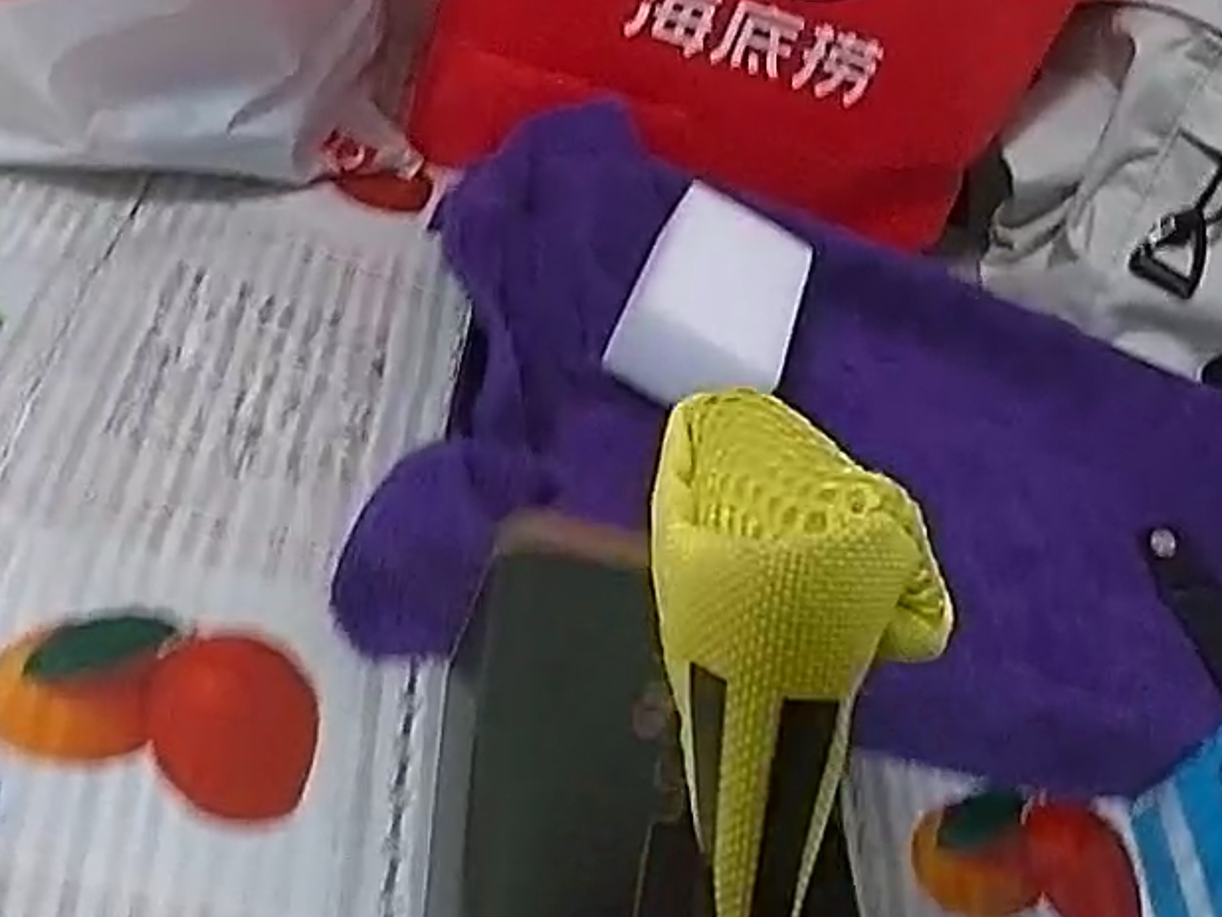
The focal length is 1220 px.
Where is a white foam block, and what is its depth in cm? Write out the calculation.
Pixel: (717, 296)
Edges: (640, 274), (786, 343)
Span in pixels = sqrt((786 - 640)**2 + (343 - 274)**2) = 161 px
Physical span ~ 5.2 cm
Depth = focal length * physical span / span in pixels = 1220 * 5.2 / 161 = 39.4 cm
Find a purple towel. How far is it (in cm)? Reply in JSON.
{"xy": [1036, 448], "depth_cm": 48.4}
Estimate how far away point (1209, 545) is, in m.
0.48
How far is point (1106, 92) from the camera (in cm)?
48.3
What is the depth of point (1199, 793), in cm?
34.2
